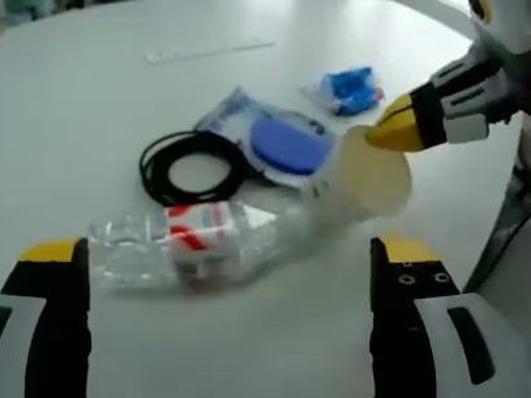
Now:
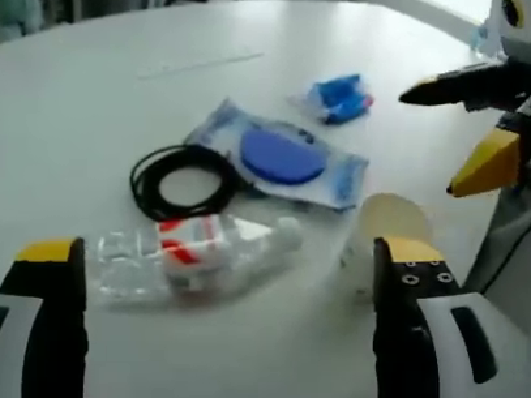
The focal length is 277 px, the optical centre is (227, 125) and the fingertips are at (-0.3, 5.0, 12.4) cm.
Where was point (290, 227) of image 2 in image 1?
[298, 216]
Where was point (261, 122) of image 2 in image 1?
[272, 111]
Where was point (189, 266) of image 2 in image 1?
[197, 253]
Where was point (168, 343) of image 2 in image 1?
[173, 331]
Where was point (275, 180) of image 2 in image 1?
[285, 169]
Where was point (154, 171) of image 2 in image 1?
[163, 156]
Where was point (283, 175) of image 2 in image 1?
[293, 164]
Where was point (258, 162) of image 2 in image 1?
[268, 151]
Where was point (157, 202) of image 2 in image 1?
[165, 188]
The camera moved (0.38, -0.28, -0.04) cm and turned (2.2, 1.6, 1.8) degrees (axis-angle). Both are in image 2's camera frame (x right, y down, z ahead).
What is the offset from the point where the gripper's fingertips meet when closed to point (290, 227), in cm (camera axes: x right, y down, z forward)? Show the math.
Same point in image 1: (298, 216)
Lens distortion: small
Without the rotation = (298, 216) rotated by (-2.2, -1.6, -1.8) degrees = (294, 225)
Disparity in x = 294 − 290 = 4 px, too small to triangulate
Depth ≈ 21.3 cm
Right of the camera ≈ 5.2 cm
Down from the camera ≈ 8.4 cm
From the fingertips = (right, down, depth) − fingertips = (5.2, 8.4, 21.3) − (-0.3, 5.0, 12.4) = (5.5, 3.4, 8.9) cm
Between the fingers? no
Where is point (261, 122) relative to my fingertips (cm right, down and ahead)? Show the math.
Same point in image 1: (272, 111)
Lens distortion: small
Without the rotation = (272, 111) rotated by (-2.2, -1.6, -1.8) degrees = (264, 120)
Disparity in x = 264 − 261 = 3 px, too small to triangulate
Depth ≈ 38.1 cm
Right of the camera ≈ 4.8 cm
Down from the camera ≈ -0.5 cm
From the fingertips = (right, down, depth) − fingertips = (4.8, -0.5, 38.1) − (-0.3, 5.0, 12.4) = (5.1, -5.5, 25.7) cm
Between the fingers? no
